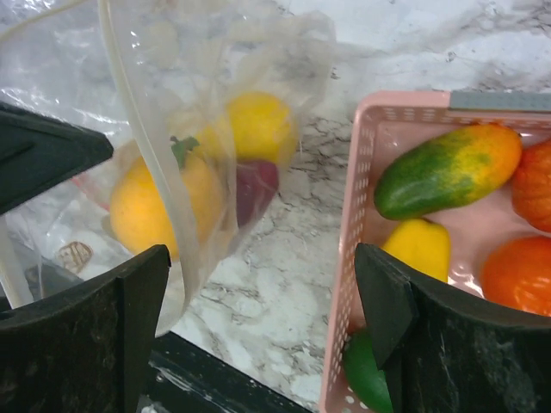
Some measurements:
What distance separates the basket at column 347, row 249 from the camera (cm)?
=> From the viewpoint of this photo, the basket at column 347, row 249 is 28.7 cm away.
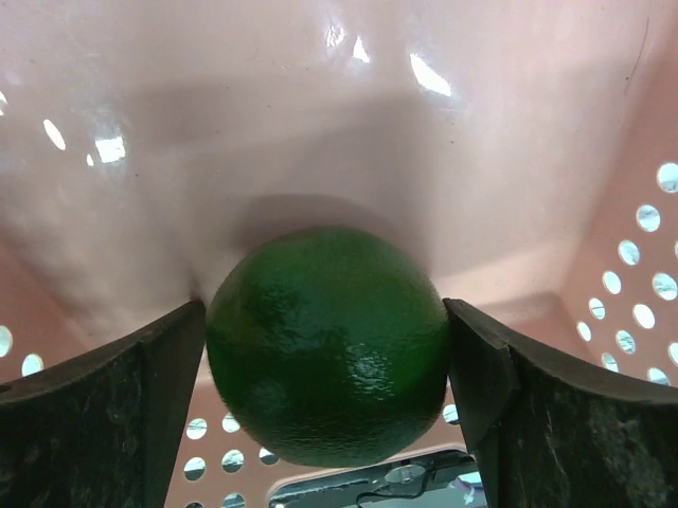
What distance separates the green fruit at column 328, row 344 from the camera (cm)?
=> From the viewpoint of this photo, the green fruit at column 328, row 344 is 10.5 cm away.
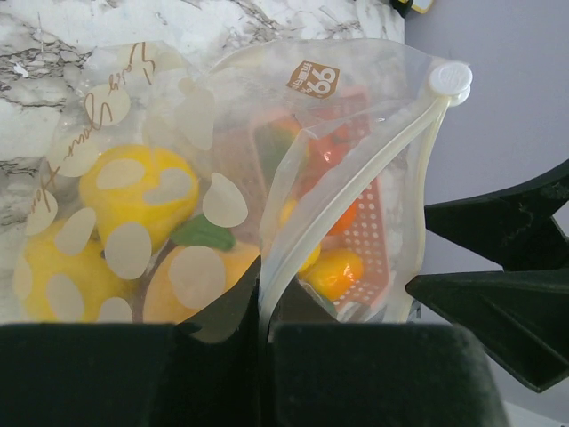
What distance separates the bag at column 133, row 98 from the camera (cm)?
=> From the viewpoint of this photo, the bag at column 133, row 98 is 27.7 cm away.
